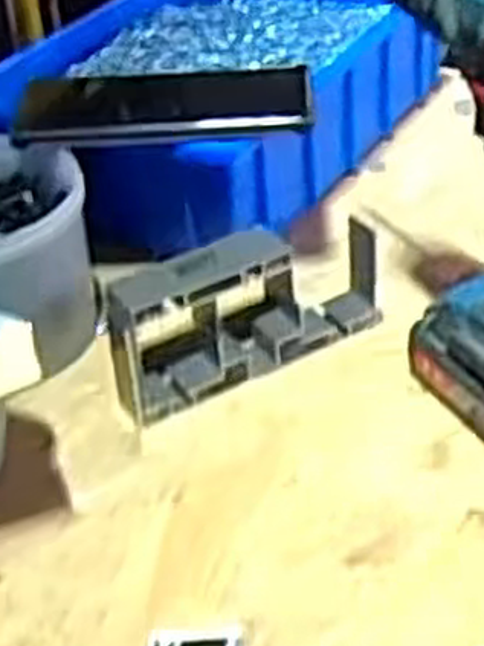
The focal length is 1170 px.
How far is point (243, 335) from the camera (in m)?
0.563
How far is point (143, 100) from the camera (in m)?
0.633
